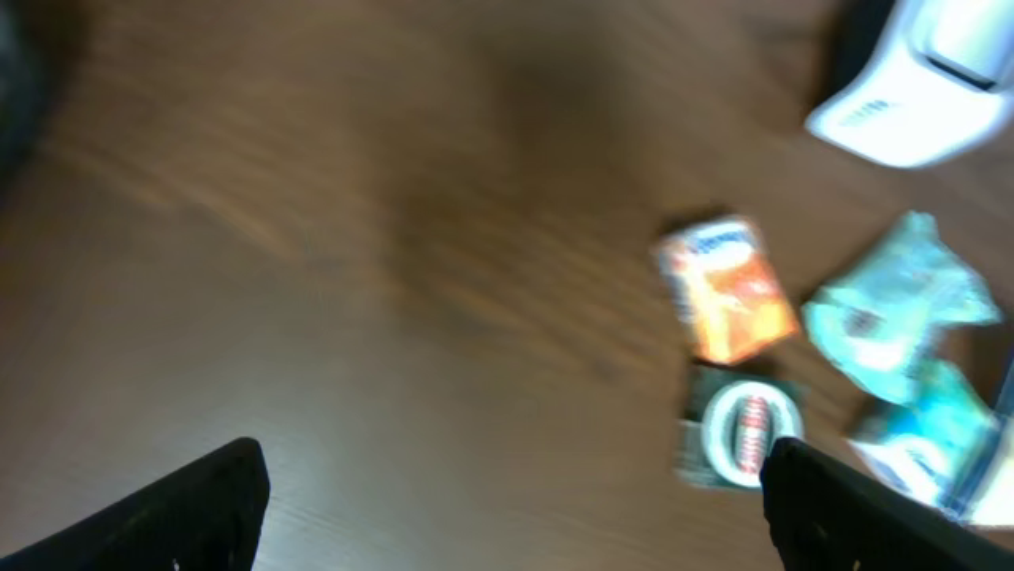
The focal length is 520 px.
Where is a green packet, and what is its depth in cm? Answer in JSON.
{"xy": [913, 292], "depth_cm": 30.5}
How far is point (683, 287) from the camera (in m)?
0.28
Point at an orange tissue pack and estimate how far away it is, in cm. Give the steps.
Location: (737, 316)
Endpoints: (698, 226), (753, 354)
Apparent size = √((753 − 698)² + (354 − 226)²) = 139 px
Physical size ≈ 7.6 cm
Depth = focal length × physical size ÷ apparent size = 520 × 7.6 ÷ 139 = 28.4 cm
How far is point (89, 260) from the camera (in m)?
0.23
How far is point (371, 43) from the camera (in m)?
0.27
